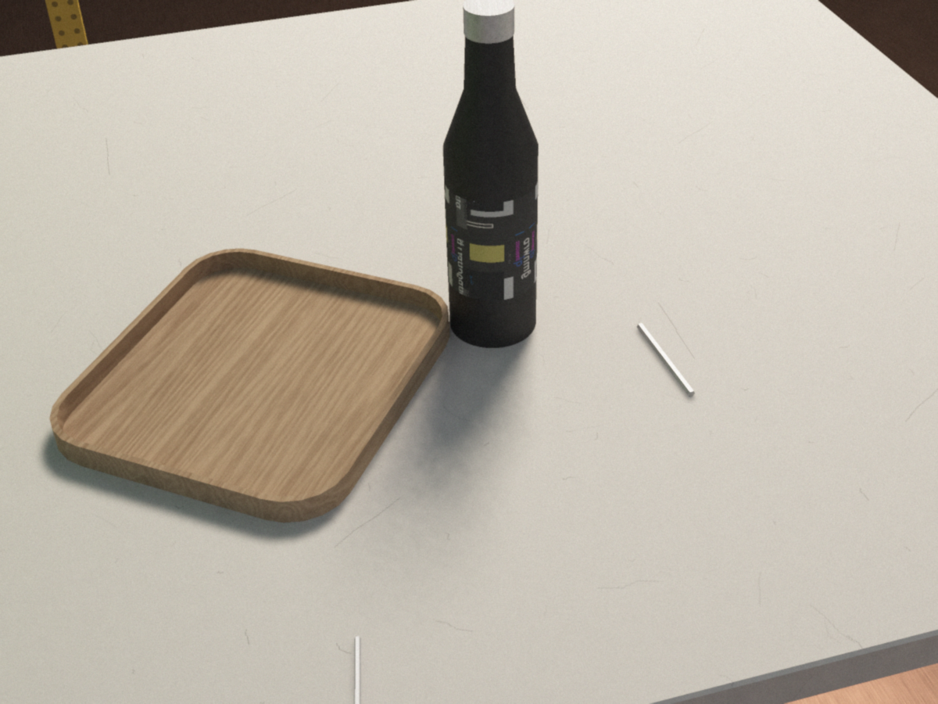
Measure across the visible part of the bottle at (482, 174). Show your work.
Real span ≈ 5.8 cm
Edges: (444, 174), (537, 174)
Span in the image = 537 - 444 = 93 px
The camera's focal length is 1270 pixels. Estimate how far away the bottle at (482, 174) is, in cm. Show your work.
Depth = focal length · real span / span in the image = 1270 · 5.8 / 93 = 79.2 cm
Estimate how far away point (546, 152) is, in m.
1.06
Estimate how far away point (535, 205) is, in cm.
80.6
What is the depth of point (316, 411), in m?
0.81
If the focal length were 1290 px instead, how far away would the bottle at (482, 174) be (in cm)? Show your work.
Depth = focal length · real span / span in the image = 1290 · 5.8 / 93 = 80.5 cm
